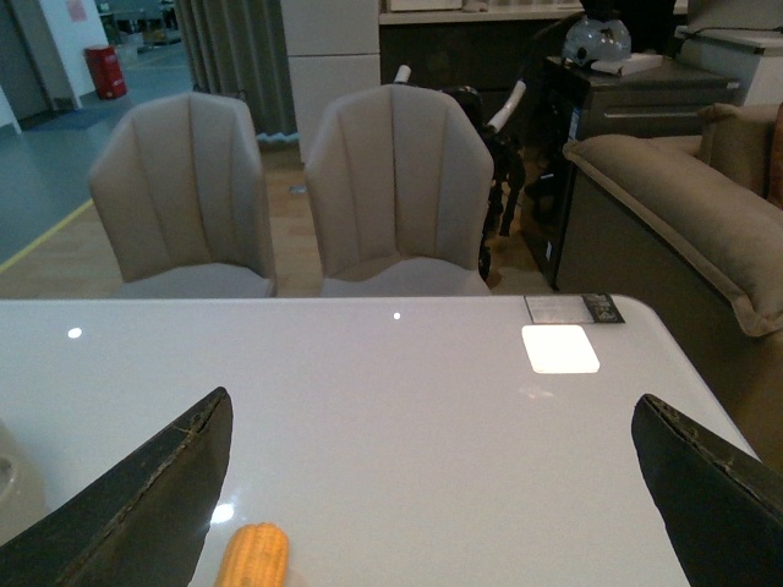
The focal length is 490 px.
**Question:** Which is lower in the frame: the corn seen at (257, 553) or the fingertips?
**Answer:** In the frame, the corn seen at (257, 553) appears lower than the fingertips.

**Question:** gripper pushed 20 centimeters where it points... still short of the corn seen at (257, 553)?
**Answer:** No.

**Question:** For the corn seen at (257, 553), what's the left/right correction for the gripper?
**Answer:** 0.113 meters left, approximately.

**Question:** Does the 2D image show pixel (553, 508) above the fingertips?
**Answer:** No.

